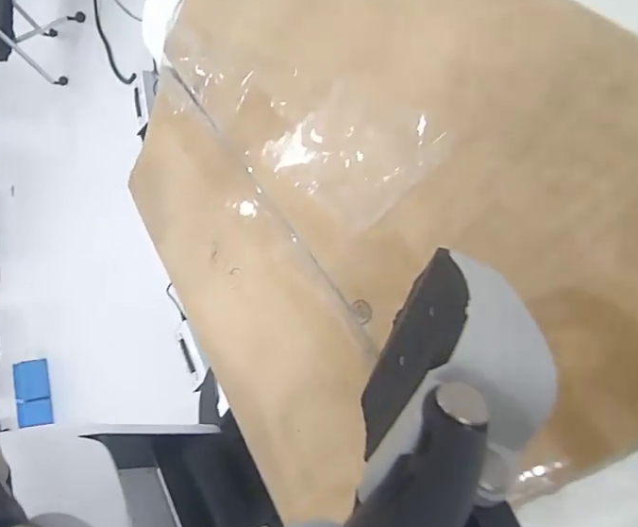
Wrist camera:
**Range to the surface at (x=226, y=349) (centimeters)? A rough figure will do. Format: JSON**
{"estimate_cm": 27}

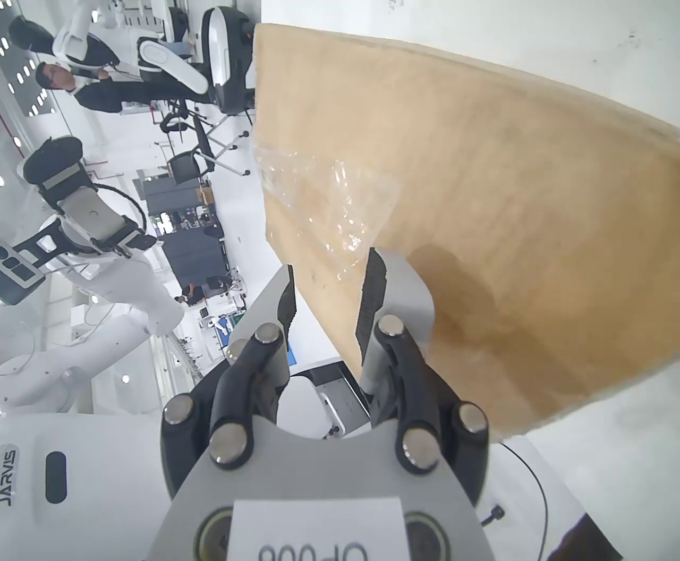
**Range to the surface at (x=215, y=283) (centimeters)? A rough figure will do. Format: JSON**
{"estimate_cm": 495}

